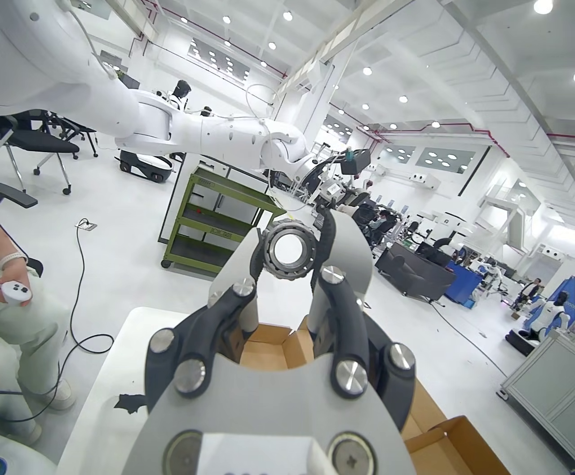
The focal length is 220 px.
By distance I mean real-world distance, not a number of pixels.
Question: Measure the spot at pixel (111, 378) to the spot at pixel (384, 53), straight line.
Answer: 15.2 ft

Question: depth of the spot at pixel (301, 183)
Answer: 1.6 ft

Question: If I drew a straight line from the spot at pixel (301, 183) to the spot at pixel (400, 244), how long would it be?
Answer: 10.2 ft

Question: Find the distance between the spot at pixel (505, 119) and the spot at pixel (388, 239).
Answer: 8.3 ft

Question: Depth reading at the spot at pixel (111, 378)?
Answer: 1.3 ft

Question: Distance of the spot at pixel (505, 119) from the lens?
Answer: 9.6 ft

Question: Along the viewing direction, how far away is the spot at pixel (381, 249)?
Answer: 13.3 ft

